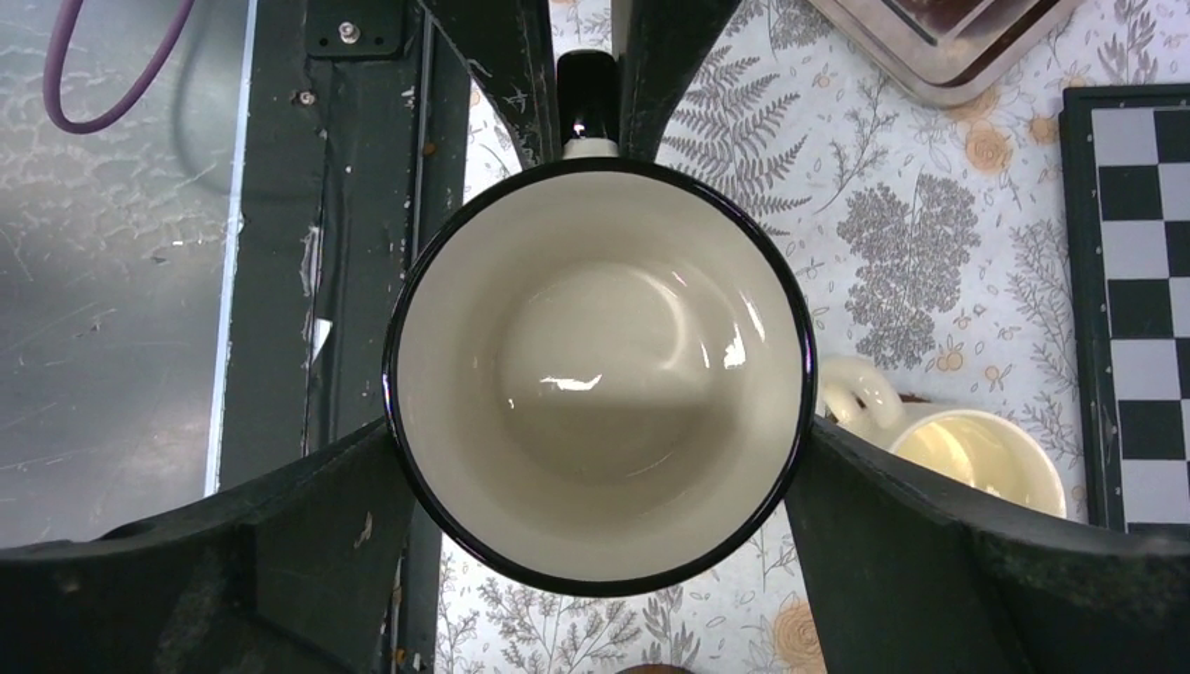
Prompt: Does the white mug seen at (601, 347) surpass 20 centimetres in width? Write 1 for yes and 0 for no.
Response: 0

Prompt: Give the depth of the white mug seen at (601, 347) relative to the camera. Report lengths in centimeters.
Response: Approximately 14.5 centimetres.

